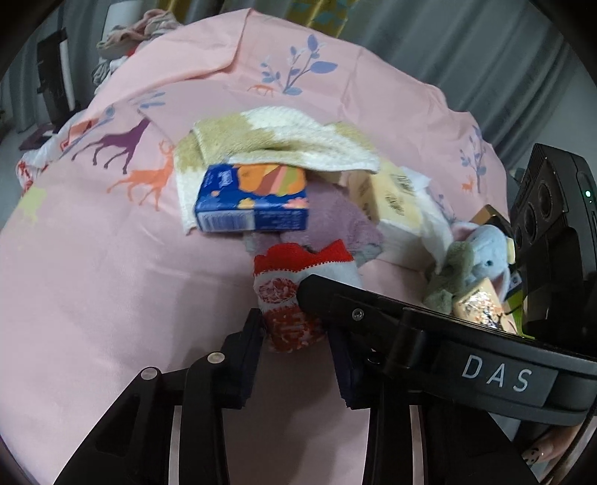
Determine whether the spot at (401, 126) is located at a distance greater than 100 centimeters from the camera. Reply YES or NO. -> NO
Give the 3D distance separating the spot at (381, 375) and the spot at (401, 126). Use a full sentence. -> The spot at (381, 375) and the spot at (401, 126) are 59.1 centimeters apart.
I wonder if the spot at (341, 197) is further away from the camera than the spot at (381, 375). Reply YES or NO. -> YES
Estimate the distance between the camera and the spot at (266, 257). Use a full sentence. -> The photo places the spot at (266, 257) at a depth of 12.1 centimeters.
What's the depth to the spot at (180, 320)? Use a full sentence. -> The spot at (180, 320) lies at roughly 11.5 centimeters from the camera.
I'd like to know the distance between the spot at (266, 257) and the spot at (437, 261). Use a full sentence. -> Between the spot at (266, 257) and the spot at (437, 261), the distance is 14.2 centimeters.
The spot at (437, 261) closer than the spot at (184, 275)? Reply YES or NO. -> NO
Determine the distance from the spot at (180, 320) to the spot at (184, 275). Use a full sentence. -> The spot at (180, 320) and the spot at (184, 275) sit about 3.0 centimeters from each other.
